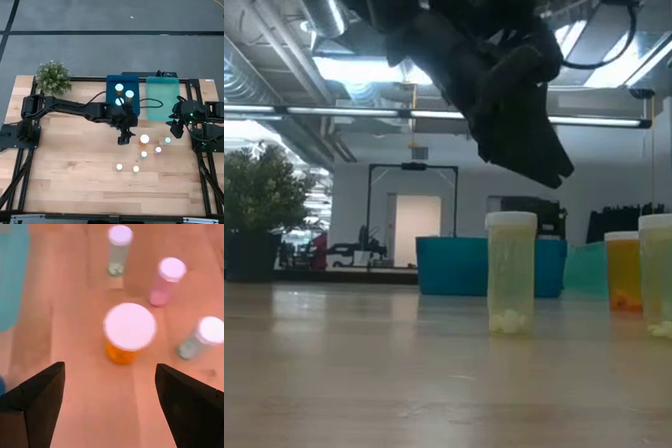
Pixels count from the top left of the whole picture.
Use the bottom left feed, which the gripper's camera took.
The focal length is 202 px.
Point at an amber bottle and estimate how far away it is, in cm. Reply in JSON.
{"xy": [129, 335], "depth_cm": 17.7}
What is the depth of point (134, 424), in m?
0.209
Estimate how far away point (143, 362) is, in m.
0.235
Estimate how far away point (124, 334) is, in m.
0.177
